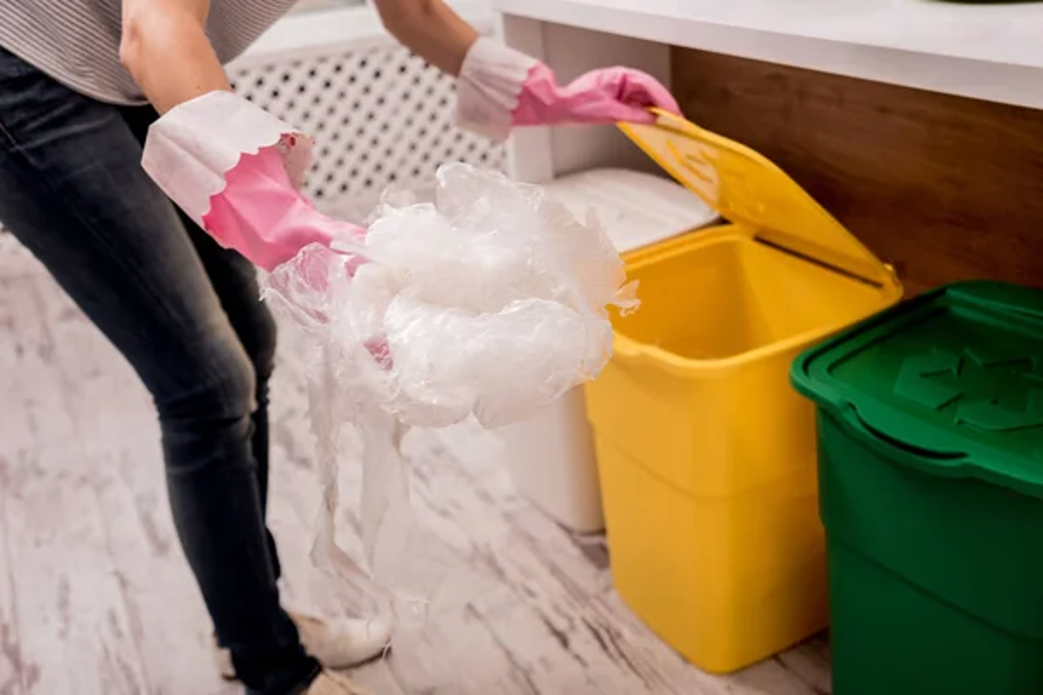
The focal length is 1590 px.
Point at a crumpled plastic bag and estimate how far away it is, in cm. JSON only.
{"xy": [440, 344], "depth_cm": 124.2}
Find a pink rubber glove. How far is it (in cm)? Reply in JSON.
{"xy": [240, 178], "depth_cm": 130.8}
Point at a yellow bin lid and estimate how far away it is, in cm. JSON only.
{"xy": [757, 197], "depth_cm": 176.9}
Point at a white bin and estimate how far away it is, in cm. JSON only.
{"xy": [564, 423], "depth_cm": 195.9}
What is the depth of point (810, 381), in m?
1.54
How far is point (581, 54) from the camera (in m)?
2.08
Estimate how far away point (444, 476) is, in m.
2.23
